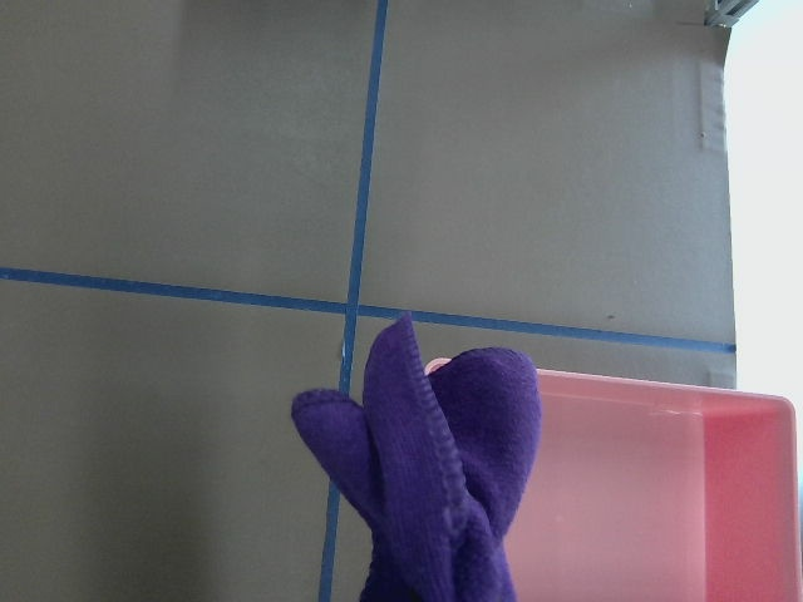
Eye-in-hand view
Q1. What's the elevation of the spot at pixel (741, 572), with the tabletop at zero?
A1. Approx. 0.045 m.

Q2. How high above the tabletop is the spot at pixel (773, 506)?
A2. Approx. 0.079 m.

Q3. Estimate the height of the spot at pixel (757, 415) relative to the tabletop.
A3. Approx. 0.068 m.

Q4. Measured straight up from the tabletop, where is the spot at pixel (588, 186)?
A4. Approx. 0.000 m.

